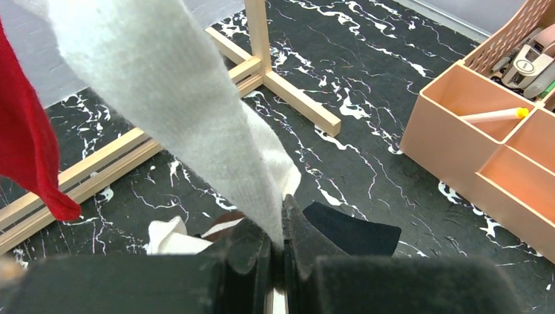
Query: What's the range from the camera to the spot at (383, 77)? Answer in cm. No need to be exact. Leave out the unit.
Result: 44
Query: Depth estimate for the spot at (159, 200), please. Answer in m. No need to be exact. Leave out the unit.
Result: 0.36
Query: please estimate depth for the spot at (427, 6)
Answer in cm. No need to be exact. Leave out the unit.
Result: 54
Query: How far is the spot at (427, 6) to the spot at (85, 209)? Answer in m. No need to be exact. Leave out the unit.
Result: 0.60
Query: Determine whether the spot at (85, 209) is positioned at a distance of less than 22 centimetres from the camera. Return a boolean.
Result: False
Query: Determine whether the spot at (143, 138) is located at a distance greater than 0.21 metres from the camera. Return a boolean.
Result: True
